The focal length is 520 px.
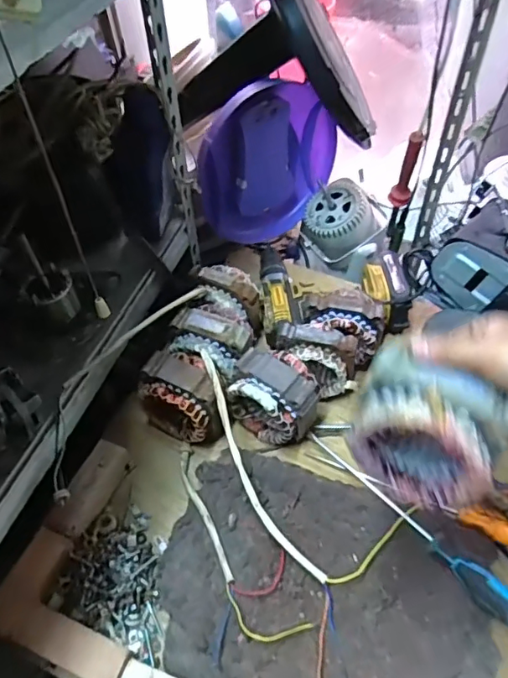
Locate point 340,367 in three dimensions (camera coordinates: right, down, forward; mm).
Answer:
(111, 37, 666)

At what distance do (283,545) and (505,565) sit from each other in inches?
10.16

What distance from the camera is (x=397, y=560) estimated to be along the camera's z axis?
575 mm

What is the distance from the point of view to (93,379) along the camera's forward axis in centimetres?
67.5

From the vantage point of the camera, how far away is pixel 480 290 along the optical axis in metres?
0.72

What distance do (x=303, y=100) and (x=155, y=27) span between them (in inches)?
12.05

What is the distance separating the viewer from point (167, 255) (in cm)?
80.5

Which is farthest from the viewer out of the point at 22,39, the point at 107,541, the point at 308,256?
the point at 308,256

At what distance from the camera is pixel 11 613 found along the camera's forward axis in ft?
1.76

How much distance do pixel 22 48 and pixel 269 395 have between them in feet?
1.37

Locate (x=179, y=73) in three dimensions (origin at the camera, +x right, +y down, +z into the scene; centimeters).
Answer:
(-11.6, -41.4, 81.4)

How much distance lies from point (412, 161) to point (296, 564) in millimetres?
503

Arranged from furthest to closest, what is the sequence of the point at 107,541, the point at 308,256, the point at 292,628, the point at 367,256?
the point at 308,256, the point at 367,256, the point at 107,541, the point at 292,628

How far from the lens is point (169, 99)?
0.68m

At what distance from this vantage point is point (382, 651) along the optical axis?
20.53 inches

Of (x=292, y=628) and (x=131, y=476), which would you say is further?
(x=131, y=476)

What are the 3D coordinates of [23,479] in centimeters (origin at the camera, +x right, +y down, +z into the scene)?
(-25.9, 15.7, 58.5)

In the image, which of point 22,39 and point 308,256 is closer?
point 22,39

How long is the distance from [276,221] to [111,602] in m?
0.64

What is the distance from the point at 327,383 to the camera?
0.71m

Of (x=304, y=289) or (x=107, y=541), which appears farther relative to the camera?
(x=304, y=289)

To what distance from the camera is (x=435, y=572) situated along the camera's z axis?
0.56 meters

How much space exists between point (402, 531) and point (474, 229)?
44.6 centimetres
